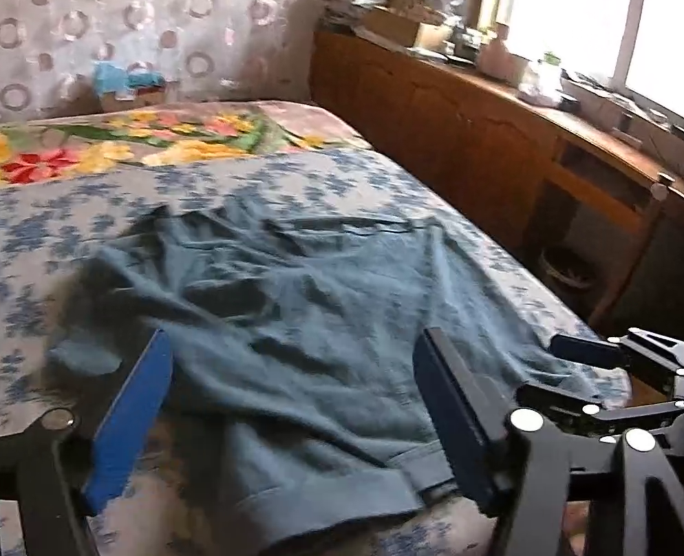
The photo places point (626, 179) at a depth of 111.7 centimetres.
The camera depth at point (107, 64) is 159.7 centimetres.
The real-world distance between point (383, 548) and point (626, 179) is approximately 135.1 centimetres.
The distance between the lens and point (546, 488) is 6.0 centimetres.
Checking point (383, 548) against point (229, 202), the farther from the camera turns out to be point (229, 202).
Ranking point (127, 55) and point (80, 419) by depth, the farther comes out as point (127, 55).
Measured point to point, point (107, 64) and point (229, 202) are 179.3 centimetres apart.
